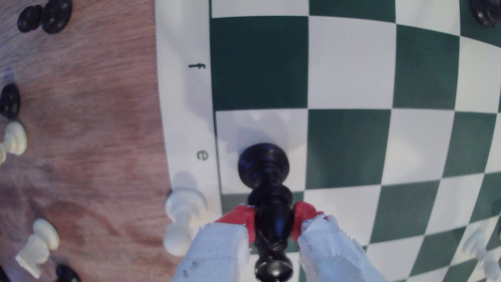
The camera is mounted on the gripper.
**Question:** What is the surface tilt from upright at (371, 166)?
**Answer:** 90°

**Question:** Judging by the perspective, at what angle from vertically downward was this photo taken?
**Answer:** 22°

